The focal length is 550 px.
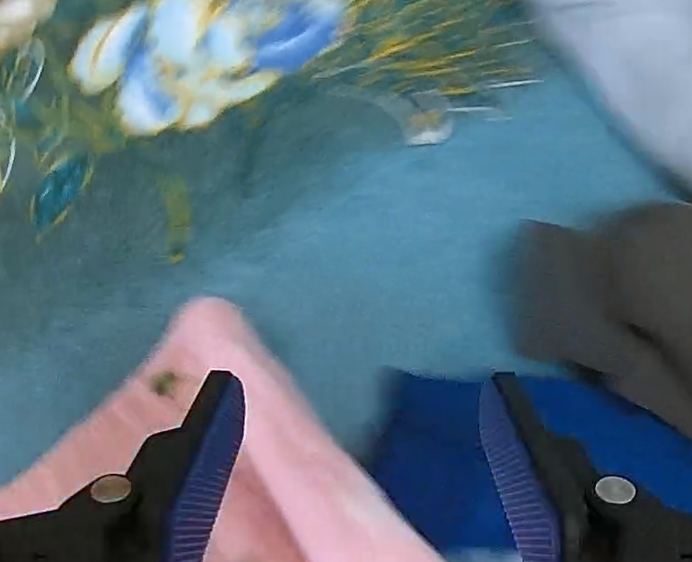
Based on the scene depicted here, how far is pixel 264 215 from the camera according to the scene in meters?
0.278

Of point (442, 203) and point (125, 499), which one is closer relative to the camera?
point (125, 499)

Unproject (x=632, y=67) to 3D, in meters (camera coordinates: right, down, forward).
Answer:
(0.179, -0.130, 0.293)

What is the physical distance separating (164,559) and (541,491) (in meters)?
0.057

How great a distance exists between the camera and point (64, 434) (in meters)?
0.240

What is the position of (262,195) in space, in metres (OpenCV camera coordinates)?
(-0.043, -0.044, 0.281)

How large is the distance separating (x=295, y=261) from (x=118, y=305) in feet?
0.305

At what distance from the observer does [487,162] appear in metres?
0.286

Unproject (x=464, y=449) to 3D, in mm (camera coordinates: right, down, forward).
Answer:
(50, 73, 226)

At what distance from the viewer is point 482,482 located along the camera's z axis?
21.8 centimetres

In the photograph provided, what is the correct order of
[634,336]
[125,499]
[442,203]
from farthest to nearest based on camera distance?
[442,203]
[634,336]
[125,499]

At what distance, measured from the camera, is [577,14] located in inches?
12.16

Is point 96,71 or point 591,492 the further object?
point 96,71

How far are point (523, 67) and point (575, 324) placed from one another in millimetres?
164

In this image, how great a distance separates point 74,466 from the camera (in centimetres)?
23.1

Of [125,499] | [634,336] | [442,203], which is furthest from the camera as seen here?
[442,203]

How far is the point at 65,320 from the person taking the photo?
10.20 inches

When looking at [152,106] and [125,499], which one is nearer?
[125,499]

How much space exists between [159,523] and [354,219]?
0.713ft

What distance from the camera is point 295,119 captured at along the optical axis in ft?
0.970

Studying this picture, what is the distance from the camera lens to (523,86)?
0.302m

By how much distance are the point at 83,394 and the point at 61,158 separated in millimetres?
140

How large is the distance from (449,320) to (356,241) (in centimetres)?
6.0
